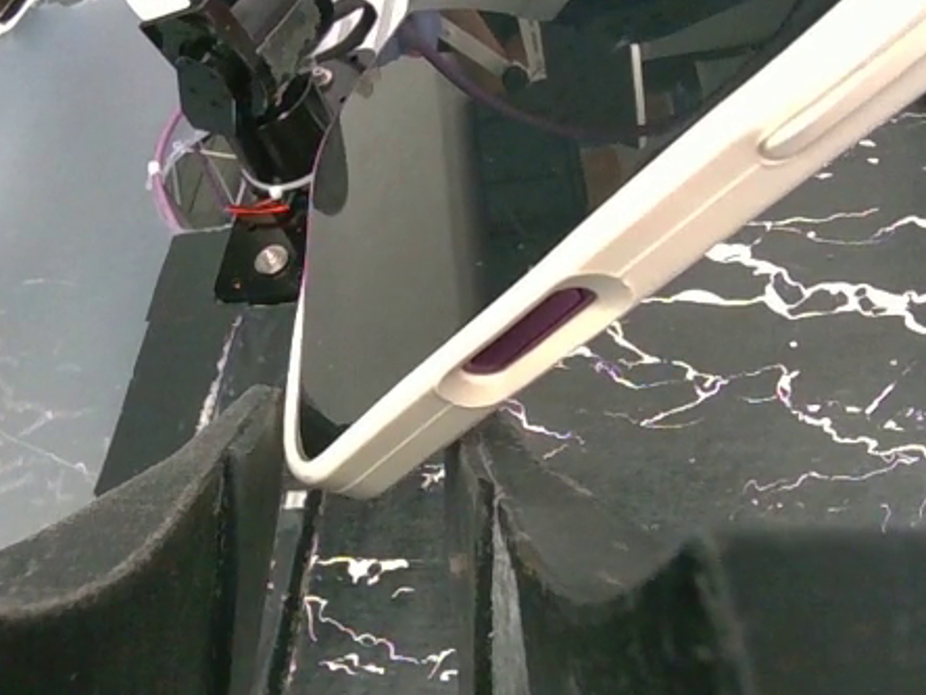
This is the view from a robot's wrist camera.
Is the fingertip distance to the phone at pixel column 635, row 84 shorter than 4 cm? no
